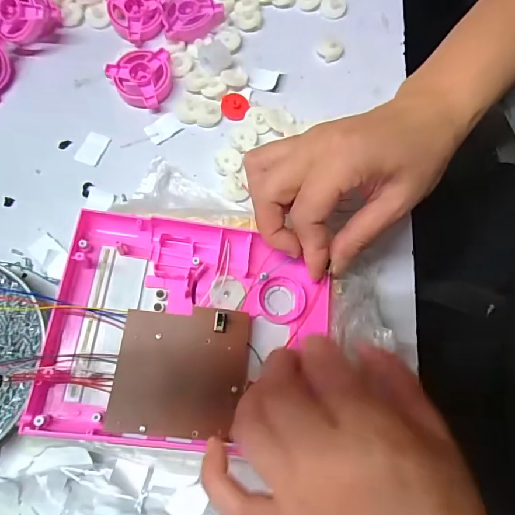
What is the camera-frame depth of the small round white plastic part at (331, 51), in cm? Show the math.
Edges: (316, 51), (344, 51)
True span parallel to the image plane ~ 2.5 cm
Apparent span = 344 - 316 = 28 px
Focal length ~ 400 px
Depth = focal length * true span / apparent span = 400 * 2.5 / 28 = 35.7 cm
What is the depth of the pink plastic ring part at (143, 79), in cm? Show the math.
Edges: (105, 76), (172, 76)
True span parallel to the image plane ~ 5.8 cm
Apparent span = 172 - 105 = 67 px
Depth = focal length * true span / apparent span = 400 * 5.8 / 67 = 34.6 cm
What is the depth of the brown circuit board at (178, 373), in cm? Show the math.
Edges: (114, 373), (247, 373)
True span parallel to the image plane ~ 7.7 cm
Apparent span = 247 - 114 = 133 px
Depth = focal length * true span / apparent span = 400 * 7.7 / 133 = 23.2 cm
